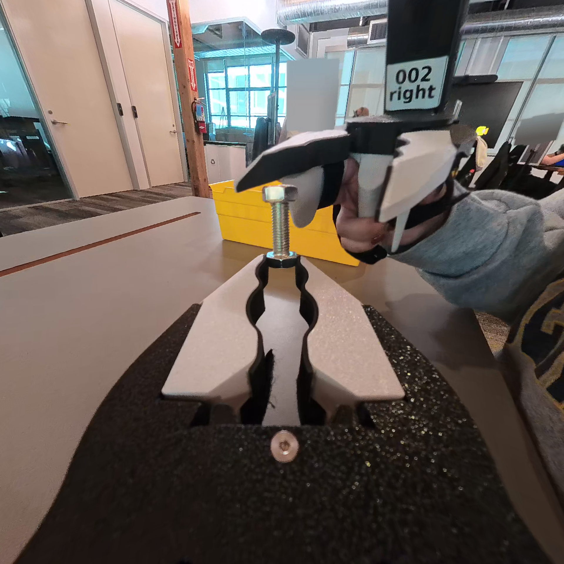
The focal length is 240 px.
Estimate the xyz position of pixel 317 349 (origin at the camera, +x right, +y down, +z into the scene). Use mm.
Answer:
(11, 22, 76)

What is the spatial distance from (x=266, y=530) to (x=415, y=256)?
253 millimetres

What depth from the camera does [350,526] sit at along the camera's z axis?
40 mm

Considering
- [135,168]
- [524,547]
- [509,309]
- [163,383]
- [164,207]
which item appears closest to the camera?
[524,547]

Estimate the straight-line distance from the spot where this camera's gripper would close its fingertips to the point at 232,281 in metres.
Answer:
0.052

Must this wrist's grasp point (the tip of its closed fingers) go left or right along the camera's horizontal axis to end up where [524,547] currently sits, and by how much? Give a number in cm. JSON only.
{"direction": "right", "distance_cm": 4.2}

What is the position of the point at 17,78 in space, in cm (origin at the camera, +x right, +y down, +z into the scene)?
(-291.4, -224.3, 260.9)

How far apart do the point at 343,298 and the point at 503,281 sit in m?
0.240

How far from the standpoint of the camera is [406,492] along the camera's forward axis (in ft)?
0.143

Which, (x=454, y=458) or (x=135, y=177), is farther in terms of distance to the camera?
(x=135, y=177)

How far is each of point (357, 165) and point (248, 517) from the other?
0.686 ft

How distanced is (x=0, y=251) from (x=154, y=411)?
1.757 feet

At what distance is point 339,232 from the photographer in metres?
0.210

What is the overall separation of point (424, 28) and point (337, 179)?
0.099 m

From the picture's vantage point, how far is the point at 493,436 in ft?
0.548

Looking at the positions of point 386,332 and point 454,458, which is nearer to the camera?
point 454,458

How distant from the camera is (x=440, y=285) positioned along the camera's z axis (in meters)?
0.264

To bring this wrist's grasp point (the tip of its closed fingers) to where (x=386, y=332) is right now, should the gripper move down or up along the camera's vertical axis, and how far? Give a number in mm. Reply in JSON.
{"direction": "down", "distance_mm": 33}

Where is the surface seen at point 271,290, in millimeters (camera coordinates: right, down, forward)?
(-14, 12, 318)

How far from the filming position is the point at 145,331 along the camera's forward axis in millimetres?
241

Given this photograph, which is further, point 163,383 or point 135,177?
point 135,177

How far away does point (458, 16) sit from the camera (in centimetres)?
13.9

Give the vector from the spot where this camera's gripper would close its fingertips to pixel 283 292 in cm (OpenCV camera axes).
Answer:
(0.2, 3.0, 16.3)

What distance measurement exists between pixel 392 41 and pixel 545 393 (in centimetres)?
27.1

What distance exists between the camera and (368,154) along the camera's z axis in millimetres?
176

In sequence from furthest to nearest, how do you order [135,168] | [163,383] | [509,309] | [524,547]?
[135,168] > [509,309] > [163,383] > [524,547]

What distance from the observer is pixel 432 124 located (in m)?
0.149
